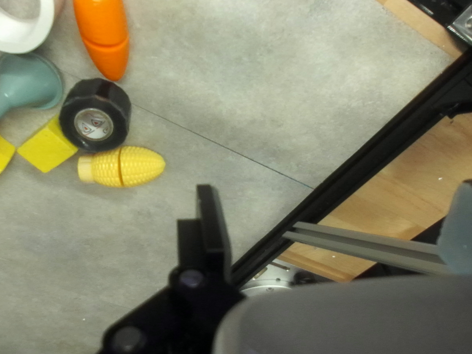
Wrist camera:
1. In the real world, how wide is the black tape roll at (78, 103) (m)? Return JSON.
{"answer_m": 0.054}
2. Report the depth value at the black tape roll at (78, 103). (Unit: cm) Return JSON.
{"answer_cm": 32.2}
